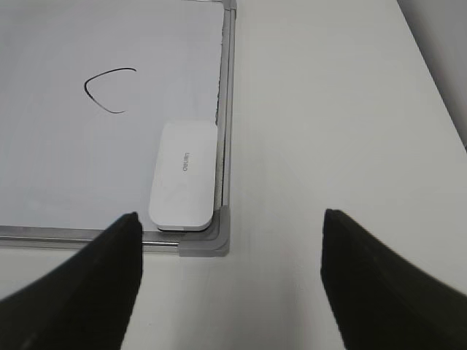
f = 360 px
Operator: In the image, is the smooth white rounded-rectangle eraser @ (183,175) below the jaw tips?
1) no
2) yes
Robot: 1
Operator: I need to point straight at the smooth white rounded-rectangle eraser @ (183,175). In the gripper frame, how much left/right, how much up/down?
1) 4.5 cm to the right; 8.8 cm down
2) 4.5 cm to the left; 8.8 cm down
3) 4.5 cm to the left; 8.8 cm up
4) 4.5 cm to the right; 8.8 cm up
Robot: 2
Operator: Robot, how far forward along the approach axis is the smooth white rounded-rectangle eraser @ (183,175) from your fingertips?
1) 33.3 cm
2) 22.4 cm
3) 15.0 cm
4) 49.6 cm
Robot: 2
